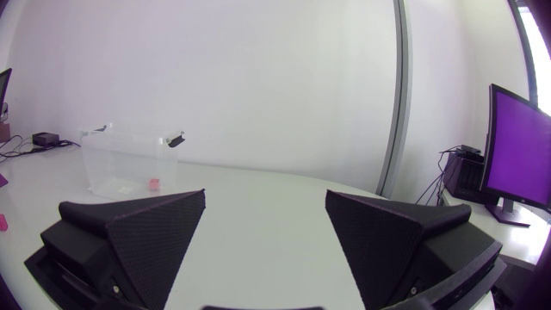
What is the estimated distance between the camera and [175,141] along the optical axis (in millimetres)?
416

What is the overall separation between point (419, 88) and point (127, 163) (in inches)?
52.73

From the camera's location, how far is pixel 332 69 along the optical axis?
775 mm

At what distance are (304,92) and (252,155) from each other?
339 mm

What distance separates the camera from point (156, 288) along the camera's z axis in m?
0.054

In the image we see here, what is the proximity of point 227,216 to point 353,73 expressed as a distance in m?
0.775

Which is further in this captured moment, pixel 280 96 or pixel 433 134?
pixel 433 134

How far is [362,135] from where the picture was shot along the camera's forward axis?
85.1 centimetres

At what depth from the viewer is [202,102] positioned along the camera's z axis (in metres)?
0.749

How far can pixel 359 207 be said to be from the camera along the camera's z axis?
76 millimetres

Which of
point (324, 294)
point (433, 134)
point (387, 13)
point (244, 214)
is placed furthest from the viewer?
point (433, 134)

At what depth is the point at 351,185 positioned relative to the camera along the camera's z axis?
898 mm

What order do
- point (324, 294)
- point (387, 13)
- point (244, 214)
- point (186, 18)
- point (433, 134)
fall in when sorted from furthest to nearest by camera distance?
point (433, 134)
point (387, 13)
point (186, 18)
point (244, 214)
point (324, 294)

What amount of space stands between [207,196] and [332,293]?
40.1cm

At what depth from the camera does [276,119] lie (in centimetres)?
79.4

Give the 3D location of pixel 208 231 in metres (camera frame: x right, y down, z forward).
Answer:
(-0.121, 0.177, 0.363)

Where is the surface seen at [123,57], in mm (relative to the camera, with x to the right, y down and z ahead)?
(-667, -407, 657)

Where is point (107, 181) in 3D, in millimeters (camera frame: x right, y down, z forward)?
(-498, 112, 449)

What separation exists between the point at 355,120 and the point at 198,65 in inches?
28.66

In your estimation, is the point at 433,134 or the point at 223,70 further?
the point at 433,134

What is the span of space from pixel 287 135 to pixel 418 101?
814 mm

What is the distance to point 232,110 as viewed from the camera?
769 millimetres

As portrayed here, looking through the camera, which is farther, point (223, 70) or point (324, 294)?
point (223, 70)
